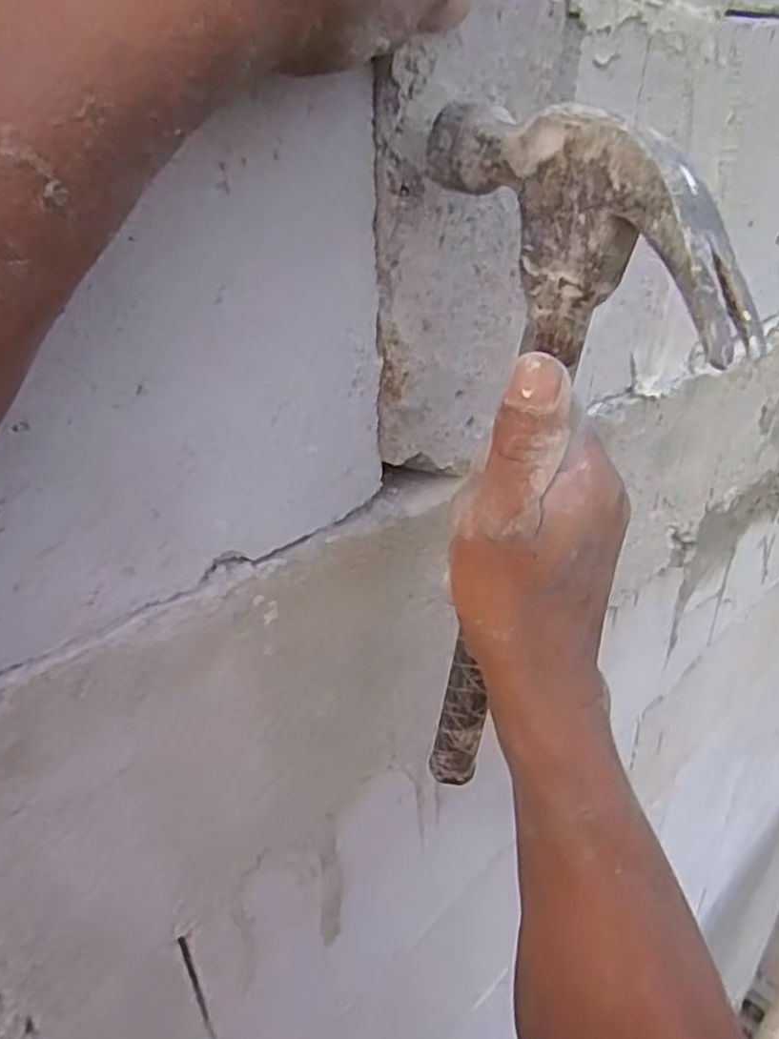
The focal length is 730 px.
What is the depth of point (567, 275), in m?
0.269
